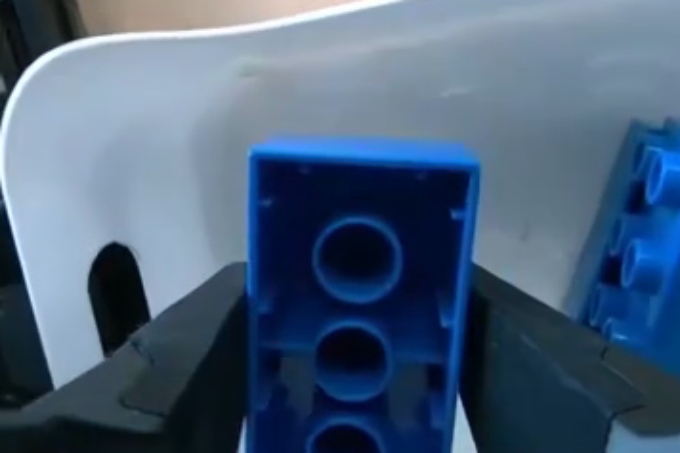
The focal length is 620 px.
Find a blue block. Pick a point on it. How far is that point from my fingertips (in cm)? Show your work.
Where the fingertips would meet: pixel (357, 295), depth ≈ 11.0 cm
Blue block: pixel (358, 325), depth ≈ 8.8 cm
Forward = object depth - fingertip depth = 8.8 - 11.0 = -2.2 cm
Right of the fingertips ≈ -0.2 cm
Down from the fingertips ≈ 0.1 cm
Distance = sqrt(forward^2 + right^2 + down^2) = sqrt((-2.2)^2 + (-0.2)^2 + 0.1^2) = 2.2 cm
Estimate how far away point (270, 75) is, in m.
0.175
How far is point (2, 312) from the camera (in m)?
0.142
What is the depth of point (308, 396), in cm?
9.2
